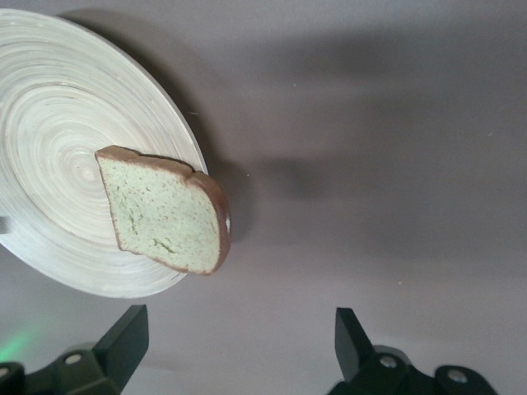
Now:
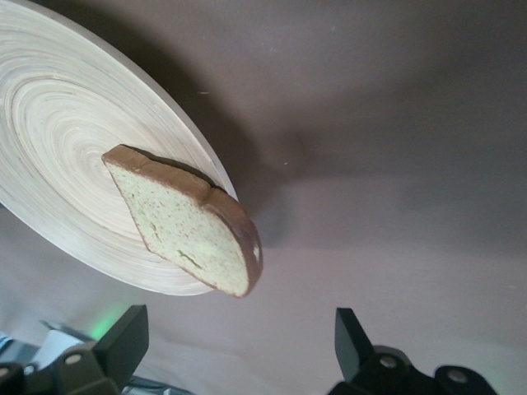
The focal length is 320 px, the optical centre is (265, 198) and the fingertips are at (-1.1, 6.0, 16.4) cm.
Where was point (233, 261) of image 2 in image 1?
[208, 233]
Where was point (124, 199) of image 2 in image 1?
[107, 195]
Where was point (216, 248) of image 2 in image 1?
[194, 222]
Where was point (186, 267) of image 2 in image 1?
[159, 256]
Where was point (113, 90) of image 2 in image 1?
[115, 92]
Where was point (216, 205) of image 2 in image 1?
[200, 178]
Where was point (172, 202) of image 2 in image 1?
[159, 183]
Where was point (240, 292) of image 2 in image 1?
[211, 267]
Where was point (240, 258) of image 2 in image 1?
[215, 227]
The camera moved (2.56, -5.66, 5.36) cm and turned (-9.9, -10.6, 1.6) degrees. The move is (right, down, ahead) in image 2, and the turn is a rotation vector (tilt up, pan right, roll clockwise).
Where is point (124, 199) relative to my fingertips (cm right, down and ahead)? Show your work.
In image 1: (107, 195)
Lens distortion: small
Corrected for the turn = (107, 195) rotated by (9.9, 10.6, -1.6) degrees = (173, 144)
Shift in y = 144 - 199 = -55 px
Pixels from centre = 144 - 198 = -54 px
Depth = (focal length · move down - pixels from centre · move ahead) / shift = (320 · (-5.66) - (-54) · 5.36) / (-55) = (-1811.2 - (-289.44)) / (-55) = -1521.76 / (-55) = 27.7 cm
Right of the camera = (x - centre x) · depth / focal length = (124 - 265) · 27.7 / 320 = -12.2 cm
Down from the camera = (y - centre y) · depth / focal length = (199 - 198) · 27.7 / 320 = 0.1 cm
Offset = (right, down, depth) - fingertips = (-12.2, 0.1, 27.7) - (-1.1, 6.0, 16.4) = (-11.1, -5.9, 11.3) cm
If I closed now, would that point be between the fingertips? no
